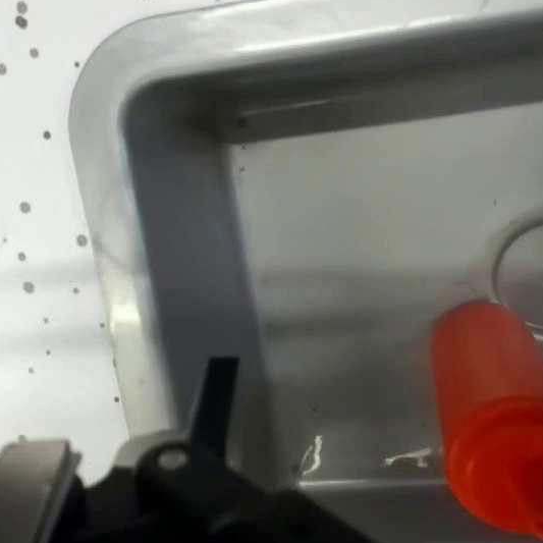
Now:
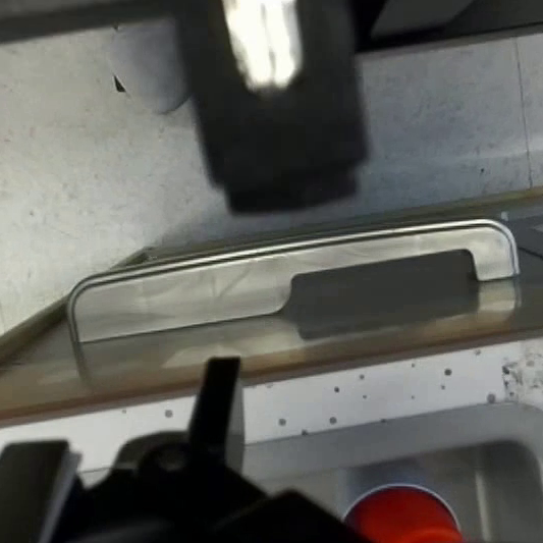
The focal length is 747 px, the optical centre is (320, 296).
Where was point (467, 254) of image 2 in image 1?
out of view
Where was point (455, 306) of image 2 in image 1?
out of view
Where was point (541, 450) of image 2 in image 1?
out of view
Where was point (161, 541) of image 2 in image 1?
on the gripper
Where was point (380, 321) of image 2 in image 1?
out of view
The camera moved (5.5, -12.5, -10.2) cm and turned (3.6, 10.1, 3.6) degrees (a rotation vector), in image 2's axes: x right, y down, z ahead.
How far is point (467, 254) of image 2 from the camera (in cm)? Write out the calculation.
Match in image 1: out of view, so can't triangulate
Estimated depth ≈ 39.6 cm
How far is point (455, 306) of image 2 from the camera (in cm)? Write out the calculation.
Match in image 1: out of view, so can't triangulate
Estimated depth ≈ 33.6 cm
